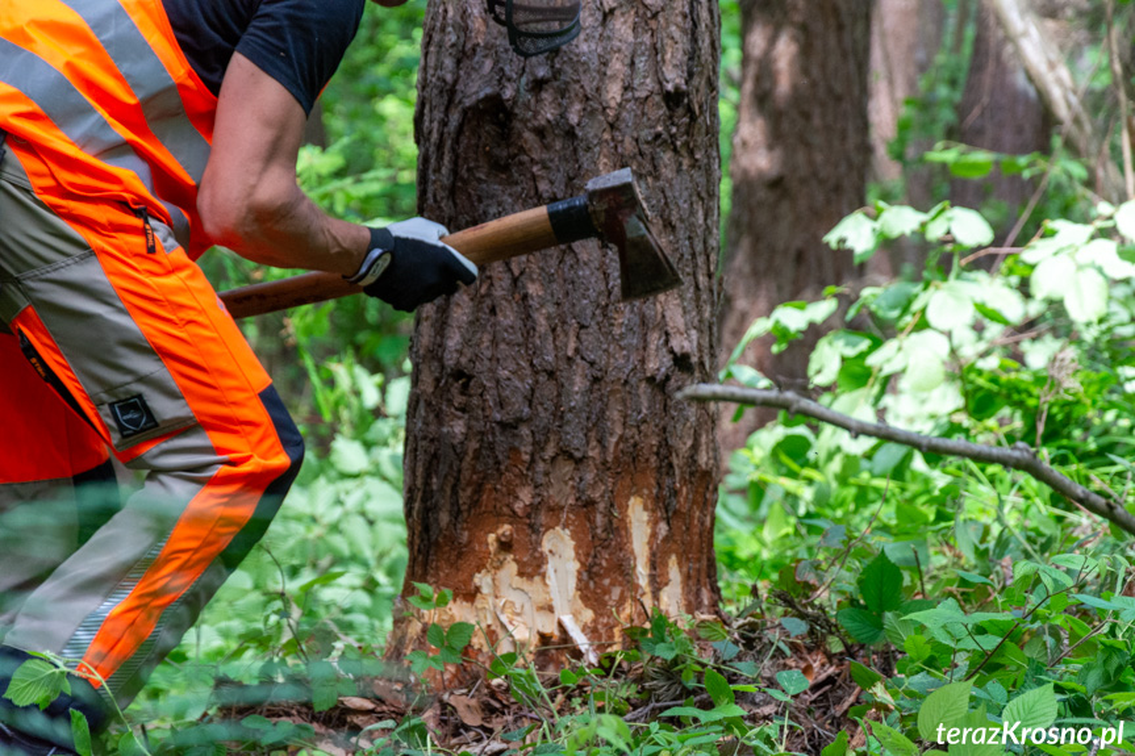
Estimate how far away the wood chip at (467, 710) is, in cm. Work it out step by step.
Opposite edges: (454, 693), (477, 726)
Actual size: about 5.9 cm
Apparent size = sqrt((477 - 454)^2 + (726 - 693)^2) = 40 px
Focal length: about 4140 px
Depth = focal length * actual size / apparent size = 4140 * 5.9 / 40 = 610.6 cm
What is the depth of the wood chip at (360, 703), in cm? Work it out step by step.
Opposite edges: (340, 701), (376, 706)
Actual size: about 5.4 cm
Apparent size = sqrt((376 - 340)^2 + (706 - 701)^2) = 36 px
Depth = focal length * actual size / apparent size = 4140 * 5.4 / 36 = 621.0 cm
